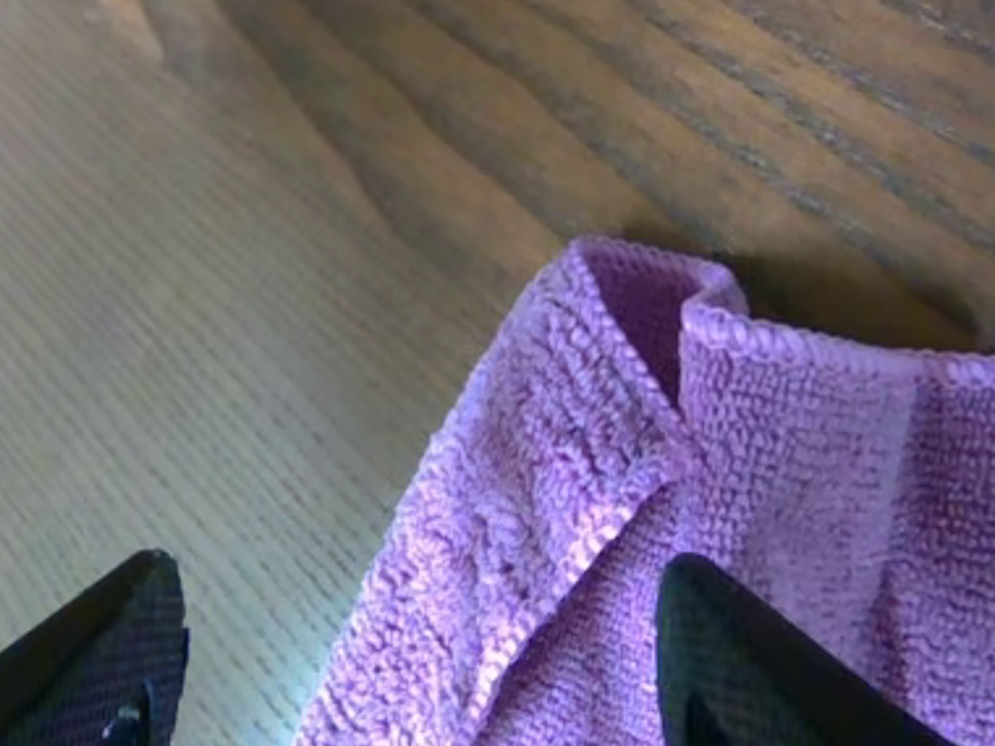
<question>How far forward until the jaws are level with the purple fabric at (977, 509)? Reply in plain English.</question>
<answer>Along the tool axis, the purple fabric sits beyond the tool tip by 21 millimetres.</answer>
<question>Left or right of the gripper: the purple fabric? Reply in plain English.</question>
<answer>Measured against the claw, the purple fabric lies right.</answer>
